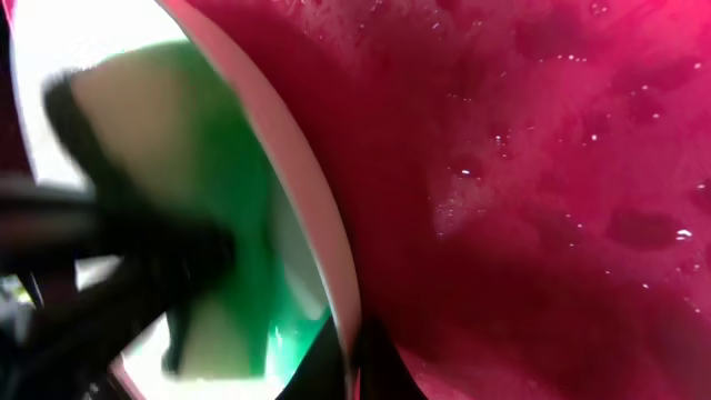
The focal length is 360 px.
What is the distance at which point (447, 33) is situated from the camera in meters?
0.064

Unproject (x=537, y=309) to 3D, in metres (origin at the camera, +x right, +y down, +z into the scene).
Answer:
(0.035, 0.021, 0.068)

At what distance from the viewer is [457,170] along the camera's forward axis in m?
0.070

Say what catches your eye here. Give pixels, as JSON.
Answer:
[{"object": "sponge", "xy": [144, 133]}]

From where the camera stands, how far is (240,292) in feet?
0.341

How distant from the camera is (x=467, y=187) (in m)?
0.070

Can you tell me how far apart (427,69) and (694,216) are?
0.046 m

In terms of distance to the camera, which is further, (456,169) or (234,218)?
(234,218)

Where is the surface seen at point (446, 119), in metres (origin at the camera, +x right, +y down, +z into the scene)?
(0.018, -0.015, 0.068)

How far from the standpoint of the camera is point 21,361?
0.257ft

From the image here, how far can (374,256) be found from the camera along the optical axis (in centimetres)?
9.0

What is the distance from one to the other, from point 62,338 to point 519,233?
0.101 m

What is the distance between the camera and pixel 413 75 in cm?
7.0

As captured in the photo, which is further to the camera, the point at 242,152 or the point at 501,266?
the point at 242,152

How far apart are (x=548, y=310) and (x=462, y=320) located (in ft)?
0.061

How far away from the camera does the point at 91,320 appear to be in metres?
0.084

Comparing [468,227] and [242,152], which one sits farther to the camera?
[242,152]

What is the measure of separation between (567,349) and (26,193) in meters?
0.113
